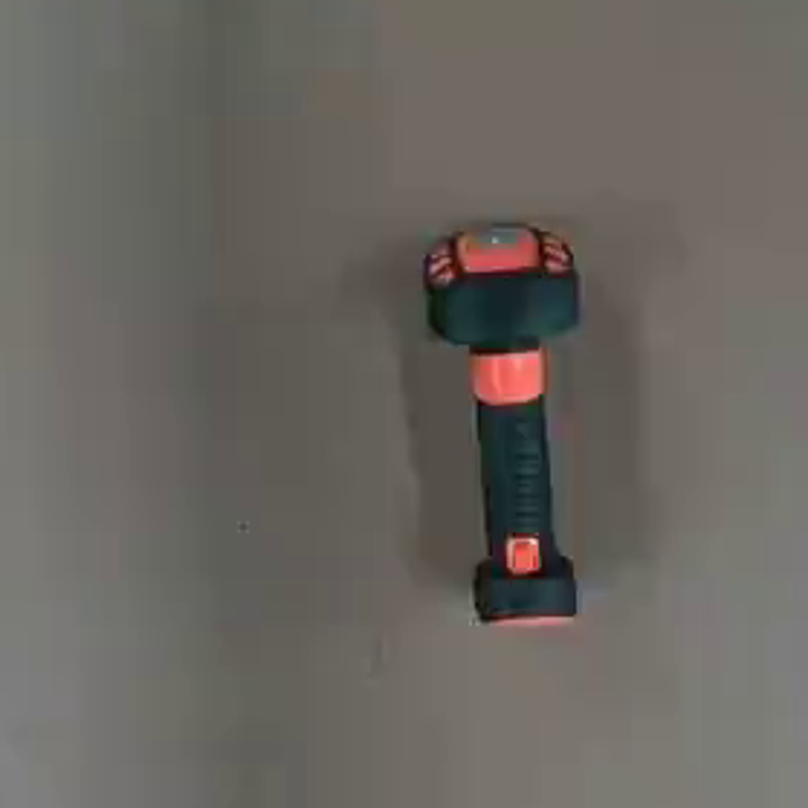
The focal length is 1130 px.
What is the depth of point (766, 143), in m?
0.549
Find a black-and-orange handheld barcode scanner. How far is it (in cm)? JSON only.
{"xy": [499, 285], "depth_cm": 48.8}
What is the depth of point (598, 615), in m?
0.570
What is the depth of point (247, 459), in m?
0.580
